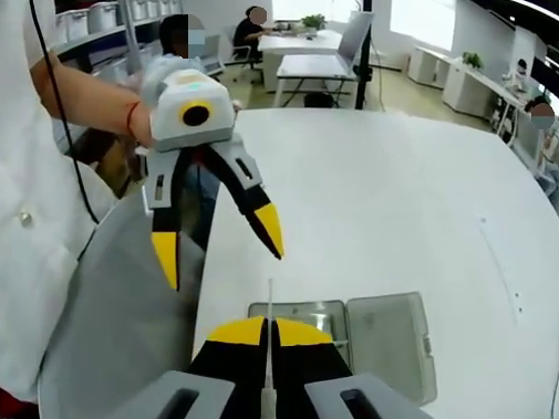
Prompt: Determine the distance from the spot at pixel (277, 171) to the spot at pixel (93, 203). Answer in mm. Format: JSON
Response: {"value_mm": 357}

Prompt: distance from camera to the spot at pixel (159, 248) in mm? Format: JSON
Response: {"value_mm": 165}

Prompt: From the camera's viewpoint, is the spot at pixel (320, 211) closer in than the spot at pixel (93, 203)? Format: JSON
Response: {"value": false}

